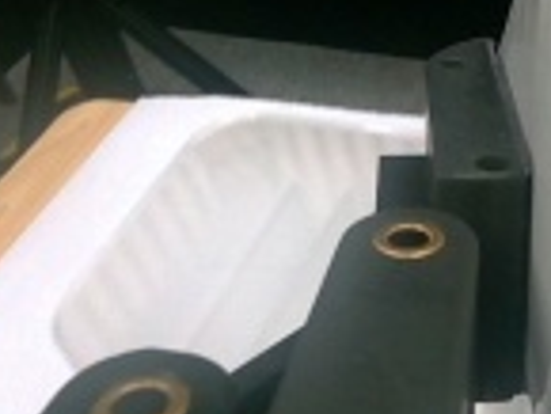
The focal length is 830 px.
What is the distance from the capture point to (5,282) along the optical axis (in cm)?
48.7

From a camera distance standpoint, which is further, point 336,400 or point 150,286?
point 150,286

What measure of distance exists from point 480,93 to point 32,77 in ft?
5.02

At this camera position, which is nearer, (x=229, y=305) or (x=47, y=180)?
(x=229, y=305)

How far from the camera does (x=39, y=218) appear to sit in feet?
1.71

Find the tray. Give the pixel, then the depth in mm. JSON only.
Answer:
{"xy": [229, 229], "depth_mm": 389}

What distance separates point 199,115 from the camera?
55.9 cm

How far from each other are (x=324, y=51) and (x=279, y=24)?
0.442 feet

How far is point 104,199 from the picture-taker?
0.52 m

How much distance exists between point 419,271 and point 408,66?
5.528 ft

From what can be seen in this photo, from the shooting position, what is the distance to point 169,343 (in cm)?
34.6

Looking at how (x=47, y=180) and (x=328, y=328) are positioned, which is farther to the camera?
(x=47, y=180)

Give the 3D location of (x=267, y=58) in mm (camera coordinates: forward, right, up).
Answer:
(1849, -12, 331)

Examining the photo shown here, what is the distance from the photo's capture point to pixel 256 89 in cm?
177.3

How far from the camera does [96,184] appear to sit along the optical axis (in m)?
0.53

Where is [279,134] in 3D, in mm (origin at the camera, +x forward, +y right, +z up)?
(383, 3, 33)

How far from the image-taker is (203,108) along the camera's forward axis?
562mm

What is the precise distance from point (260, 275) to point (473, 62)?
0.25 metres
